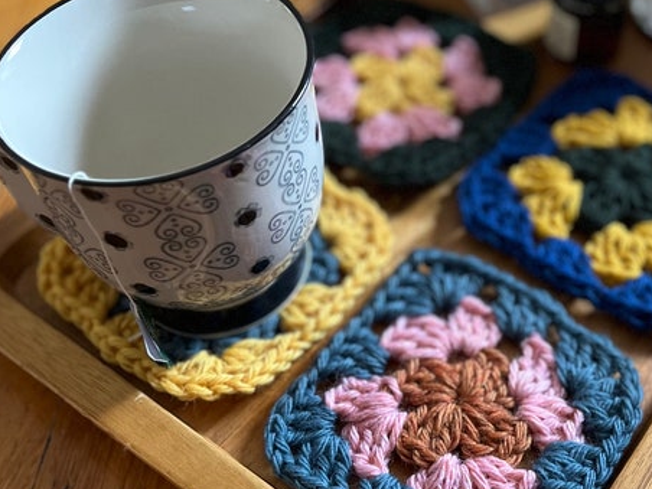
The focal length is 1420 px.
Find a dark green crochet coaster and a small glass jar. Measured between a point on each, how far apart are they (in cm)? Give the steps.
Dark green crochet coaster: at (423, 149), depth ~ 60.9 cm
Small glass jar: at (587, 6), depth ~ 62.6 cm
Gap in the image plane ~ 9.7 cm
Depth gap = 62.6 - 60.9 = 1.7 cm
Distance = sqrt(gap in the image plane**2 + depth gap**2) = sqrt(9.7**2 + 1.7**2) = 9.8 cm
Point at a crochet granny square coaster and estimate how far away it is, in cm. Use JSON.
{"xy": [459, 423], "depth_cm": 52.5}
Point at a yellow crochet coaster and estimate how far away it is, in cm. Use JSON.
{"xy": [251, 352], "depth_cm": 54.5}
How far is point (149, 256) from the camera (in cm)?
49.5
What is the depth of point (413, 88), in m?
0.634
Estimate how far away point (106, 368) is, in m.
0.544
